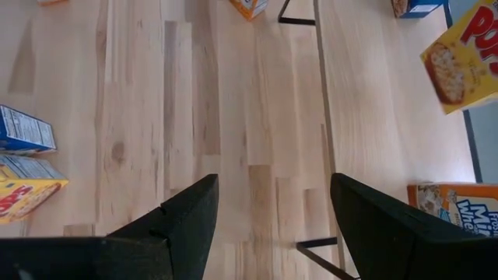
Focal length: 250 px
Prompt: What lateral offset do the fingertips have to make up to be aligned with the yellow cereal box at (x=461, y=57)?
A: left 0.179 metres
B: right 0.179 metres
Response: B

Prompt: The blue cereal box at (x=26, y=135): how far in front of the fingers, along the direction the hand points?
A: 0.098 metres
B: 0.184 metres
C: 0.052 metres
Response: B

Prompt: How far ahead along the tool axis is the yellow cereal box at (x=461, y=57) from the TCP?
A: 0.030 metres
B: 0.145 metres
C: 0.066 metres
Response: B

